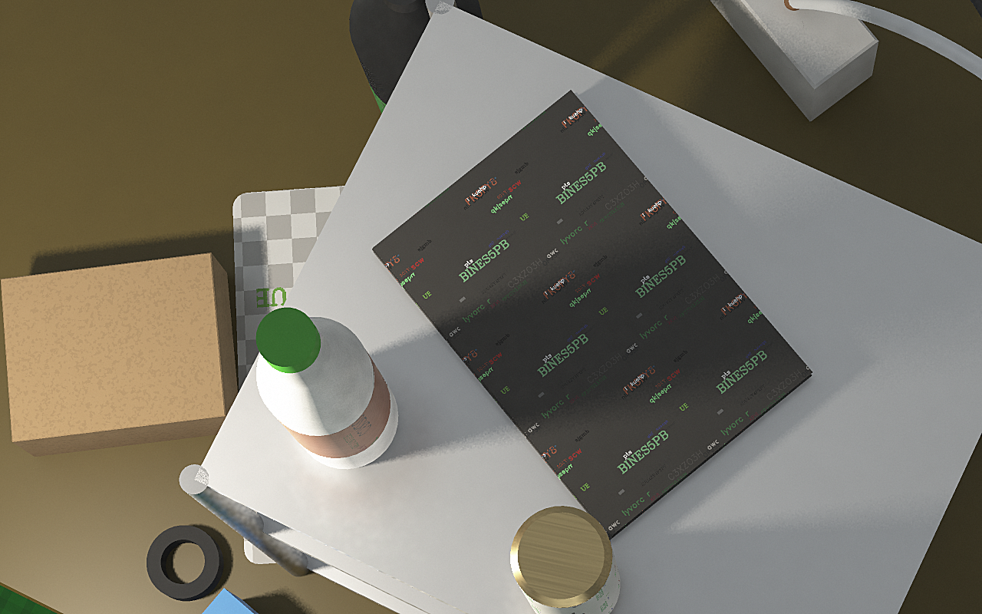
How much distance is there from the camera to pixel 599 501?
1.55m

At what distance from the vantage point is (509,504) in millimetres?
1561

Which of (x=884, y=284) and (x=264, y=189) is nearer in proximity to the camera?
(x=884, y=284)

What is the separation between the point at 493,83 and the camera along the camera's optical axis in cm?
161.5

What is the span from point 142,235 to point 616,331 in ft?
1.91

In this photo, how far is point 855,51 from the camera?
1.94 metres

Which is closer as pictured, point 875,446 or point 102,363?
point 875,446

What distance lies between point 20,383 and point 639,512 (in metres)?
0.59

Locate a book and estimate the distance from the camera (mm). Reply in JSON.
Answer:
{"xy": [591, 314], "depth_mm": 1570}

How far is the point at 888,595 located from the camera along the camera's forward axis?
153.3cm

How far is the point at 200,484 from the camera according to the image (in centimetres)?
157.7

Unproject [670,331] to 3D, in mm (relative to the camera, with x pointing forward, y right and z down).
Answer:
(1564, 103, 14)

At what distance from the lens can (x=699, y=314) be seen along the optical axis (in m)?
1.56

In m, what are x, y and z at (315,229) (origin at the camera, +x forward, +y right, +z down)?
(2.030, -0.130, -0.057)

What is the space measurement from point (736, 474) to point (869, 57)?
0.51 metres

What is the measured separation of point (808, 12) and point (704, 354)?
18.28 inches

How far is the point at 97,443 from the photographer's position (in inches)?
78.24

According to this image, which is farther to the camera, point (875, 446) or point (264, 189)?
point (264, 189)
